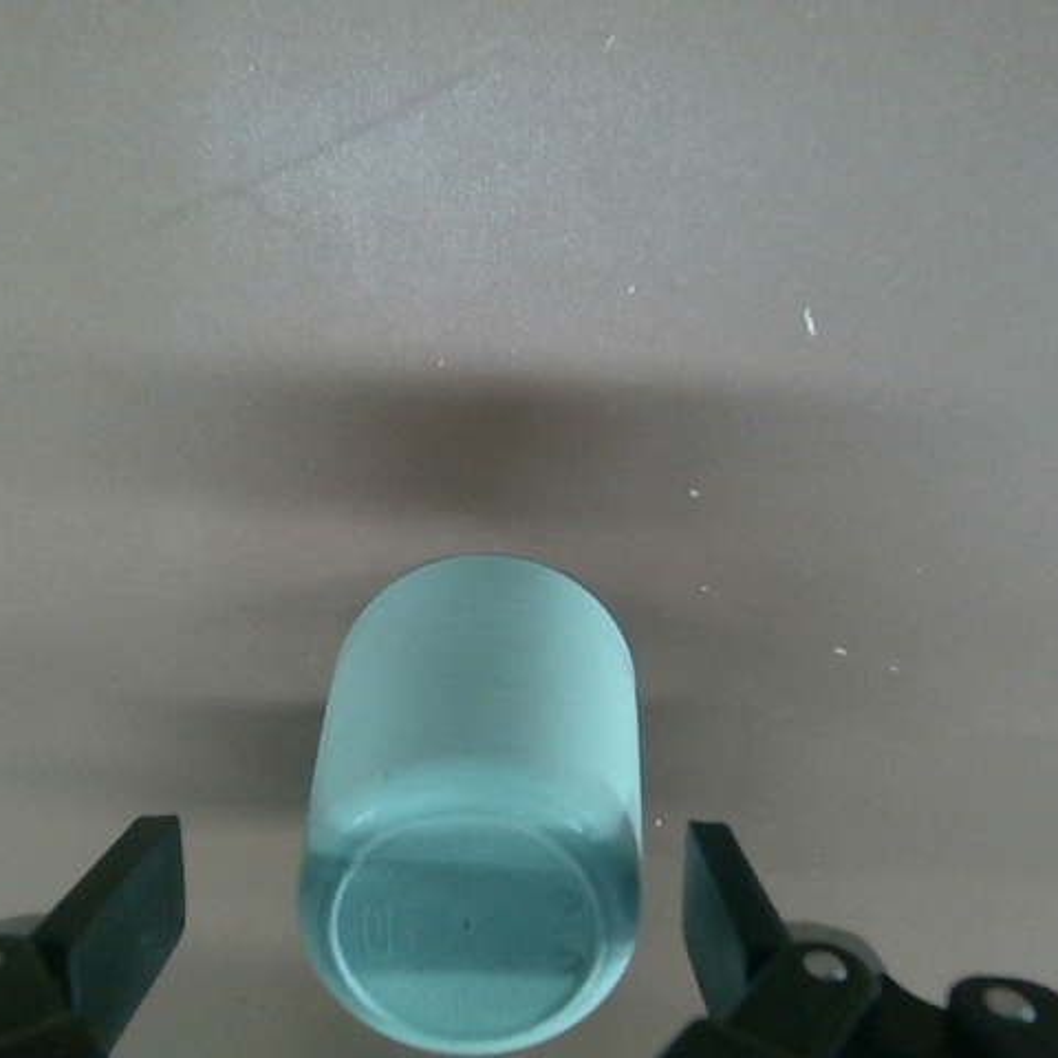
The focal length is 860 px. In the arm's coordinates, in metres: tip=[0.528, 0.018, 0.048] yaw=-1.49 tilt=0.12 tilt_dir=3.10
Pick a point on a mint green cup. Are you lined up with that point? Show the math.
Mint green cup: pixel (472, 865)
Spot straight below the gripper: (443, 842)
Gap right in the image ~ 0.007 m
Gap up in the image ~ 0.021 m (measured in the arm's xy plane; from this camera angle, the point appears below the landing spot)
Image right, in the arm's axes = (cos(yaw), sin(yaw)) = (cos(-1.49), sin(-1.49)) = (0.081, -0.997)
Image up, in the arm's axes = (-sin(yaw), cos(yaw)) = (0.997, 0.081)
Move = gap right * image right + gap up * image up = 0.007 * (0.081, -0.997) + 0.021 * (0.997, 0.081) = (0.022, -0.005) m
Target = tip + move = (0.528, 0.018) + (0.022, -0.005) = (0.550, 0.013) m
Length of the move = sqrt(0.022**2 + (-0.005)**2) = 0.023 m
Lined up (within 0.02 m)? 0.023 >= 0.02, so no
